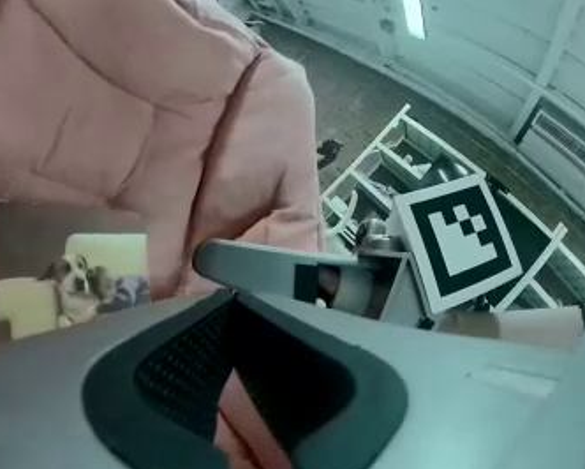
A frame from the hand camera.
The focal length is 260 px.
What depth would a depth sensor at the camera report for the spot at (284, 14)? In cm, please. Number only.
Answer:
421.8
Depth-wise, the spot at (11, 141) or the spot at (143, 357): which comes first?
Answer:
spot at (143, 357)
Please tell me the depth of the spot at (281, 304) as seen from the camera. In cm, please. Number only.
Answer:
10.8
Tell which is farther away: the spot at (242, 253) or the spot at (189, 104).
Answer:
spot at (189, 104)
